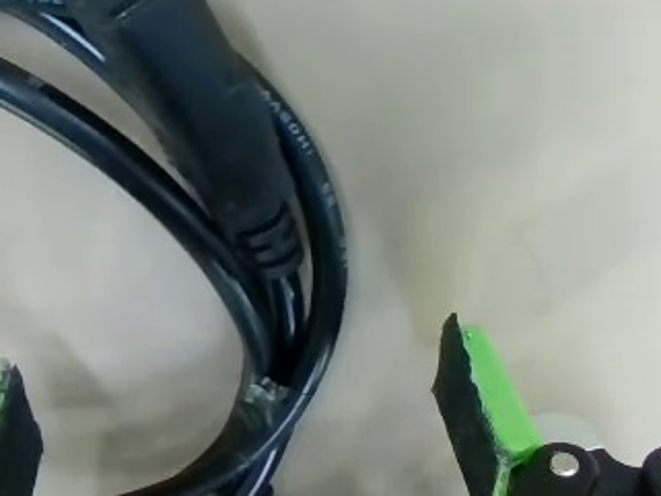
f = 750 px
**Question:** please estimate depth for the black plug seen at [204, 118]
I need it in cm.
**Answer:** About 10.2 cm.

**Question:** please estimate depth for the point at [77, 373]
I need it in cm.
**Answer:** About 16.2 cm.

**Question:** please estimate depth for the point at [118, 239]
I need it in cm.
**Answer:** About 14.6 cm.

**Question:** please estimate depth for the point at [167, 334]
I need it in cm.
**Answer:** About 15.8 cm.

